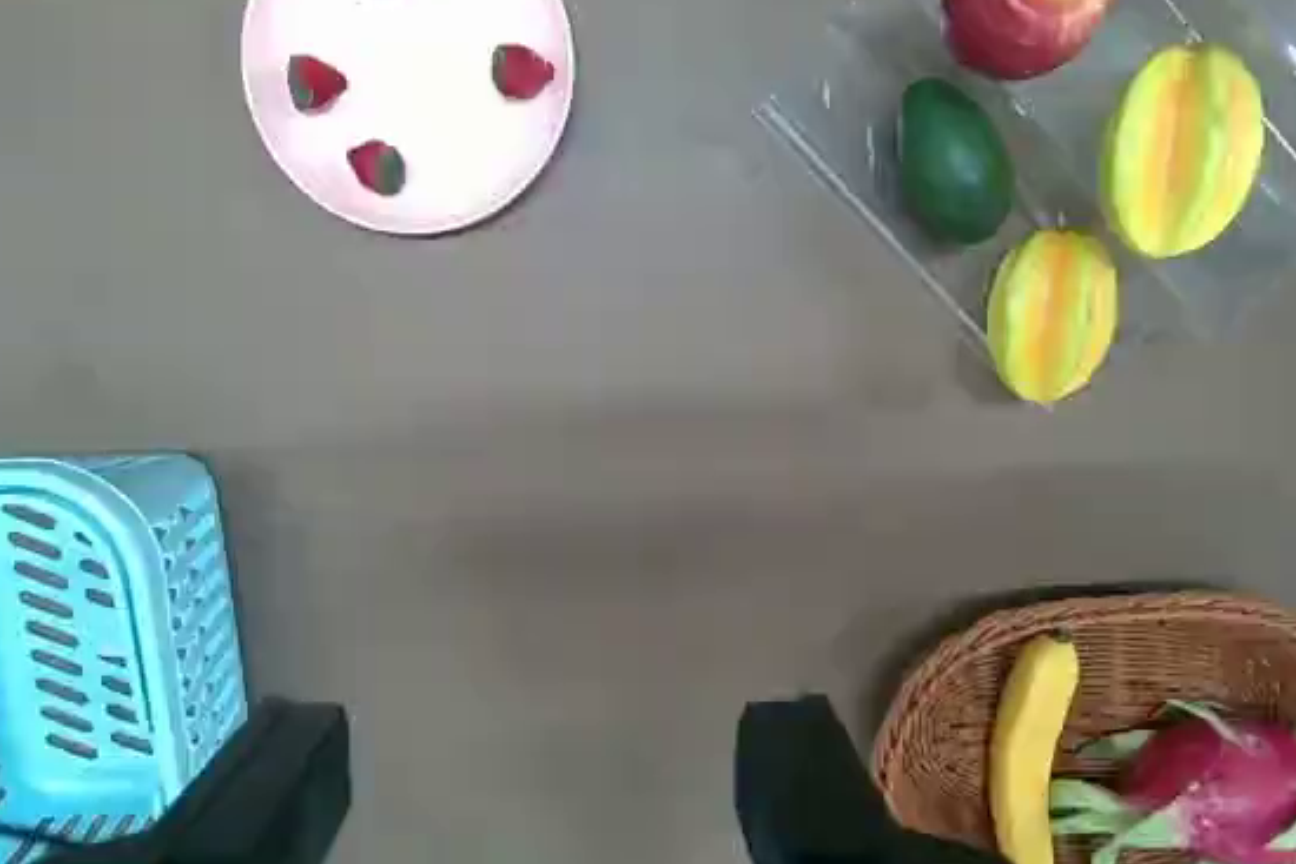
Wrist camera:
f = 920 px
[request] If you had to point to where the star fruits isn't, would you point right or left of centre?
[reply] Left
[request] Sliding the blue basket at (12, 632) straight sideways out of the frame, which way is the shorter trip, left or right?
[reply] Left
